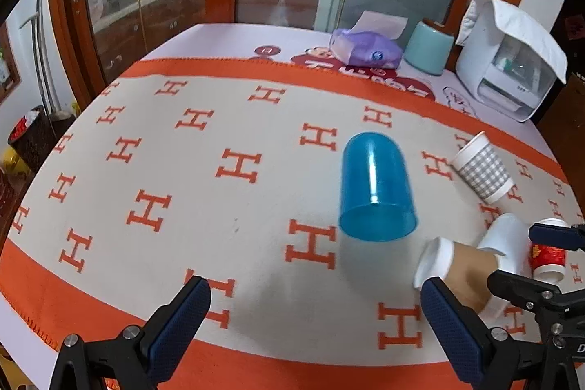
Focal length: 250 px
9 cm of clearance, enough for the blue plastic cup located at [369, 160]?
yes
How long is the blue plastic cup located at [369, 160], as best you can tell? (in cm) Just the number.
10.9
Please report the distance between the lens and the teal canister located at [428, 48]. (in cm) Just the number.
47.2
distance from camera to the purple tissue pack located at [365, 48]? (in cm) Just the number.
42.9
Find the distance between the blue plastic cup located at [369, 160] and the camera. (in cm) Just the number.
22.6
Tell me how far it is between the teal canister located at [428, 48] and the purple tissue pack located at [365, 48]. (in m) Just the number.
0.190
